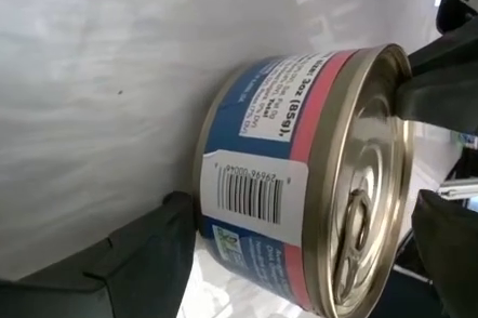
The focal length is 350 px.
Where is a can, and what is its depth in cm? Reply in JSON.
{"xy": [303, 162], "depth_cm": 8.3}
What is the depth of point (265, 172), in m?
0.087
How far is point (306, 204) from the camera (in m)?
0.082
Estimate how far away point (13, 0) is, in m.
0.063
